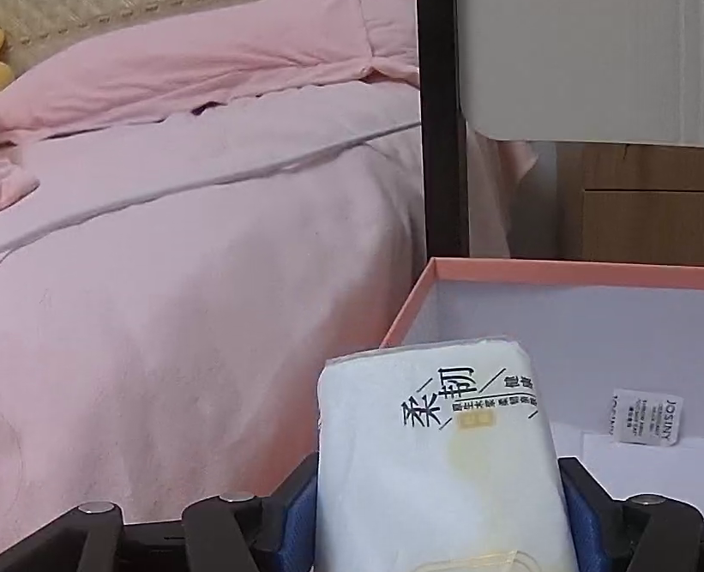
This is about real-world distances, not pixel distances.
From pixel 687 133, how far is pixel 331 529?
30.9cm

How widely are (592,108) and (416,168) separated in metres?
0.123

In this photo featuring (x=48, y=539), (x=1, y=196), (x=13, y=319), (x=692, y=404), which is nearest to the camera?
(x=48, y=539)

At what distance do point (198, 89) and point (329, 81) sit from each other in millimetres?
175

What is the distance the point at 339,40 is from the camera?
714mm

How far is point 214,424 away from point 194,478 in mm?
23

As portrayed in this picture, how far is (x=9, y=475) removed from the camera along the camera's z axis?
0.151 m

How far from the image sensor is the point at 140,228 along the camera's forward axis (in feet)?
0.974

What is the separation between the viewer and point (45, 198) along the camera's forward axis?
419 millimetres

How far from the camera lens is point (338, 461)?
0.129 m

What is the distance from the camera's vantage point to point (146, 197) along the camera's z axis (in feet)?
1.113

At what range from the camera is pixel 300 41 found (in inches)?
28.61

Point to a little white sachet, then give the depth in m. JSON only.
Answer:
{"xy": [644, 416], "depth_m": 0.352}

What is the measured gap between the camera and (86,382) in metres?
0.185

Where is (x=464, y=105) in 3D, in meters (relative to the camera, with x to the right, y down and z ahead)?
(0.063, -0.105, 0.358)

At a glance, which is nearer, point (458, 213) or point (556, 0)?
point (556, 0)

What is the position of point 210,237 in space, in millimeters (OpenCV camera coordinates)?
(-63, -22, 283)

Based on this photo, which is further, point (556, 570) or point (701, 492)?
point (701, 492)

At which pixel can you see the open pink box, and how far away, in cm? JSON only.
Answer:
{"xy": [670, 277], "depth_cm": 32.3}
